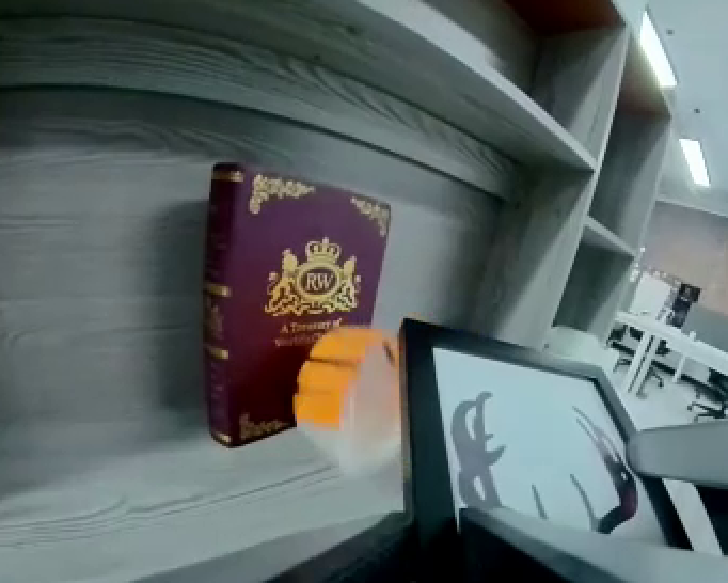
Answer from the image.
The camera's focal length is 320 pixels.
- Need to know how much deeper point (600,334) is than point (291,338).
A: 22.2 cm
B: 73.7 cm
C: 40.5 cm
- A
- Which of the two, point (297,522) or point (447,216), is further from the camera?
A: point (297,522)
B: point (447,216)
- B
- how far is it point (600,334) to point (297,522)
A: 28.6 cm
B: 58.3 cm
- B
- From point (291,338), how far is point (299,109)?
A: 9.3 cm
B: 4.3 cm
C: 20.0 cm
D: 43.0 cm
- C
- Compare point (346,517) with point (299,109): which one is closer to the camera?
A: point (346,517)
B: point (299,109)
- A
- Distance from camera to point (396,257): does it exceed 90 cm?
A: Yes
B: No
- B
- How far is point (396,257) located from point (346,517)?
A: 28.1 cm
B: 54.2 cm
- A
